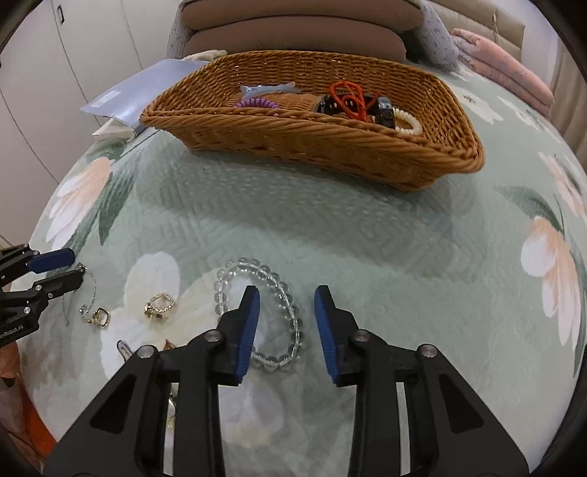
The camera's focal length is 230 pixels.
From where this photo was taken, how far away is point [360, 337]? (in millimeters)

~75 mm

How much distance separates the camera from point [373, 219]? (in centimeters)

~15.5 cm

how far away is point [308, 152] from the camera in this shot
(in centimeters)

~16.2 cm

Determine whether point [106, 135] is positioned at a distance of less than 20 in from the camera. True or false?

true

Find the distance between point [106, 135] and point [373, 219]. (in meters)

~0.443 m

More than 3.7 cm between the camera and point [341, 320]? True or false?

true

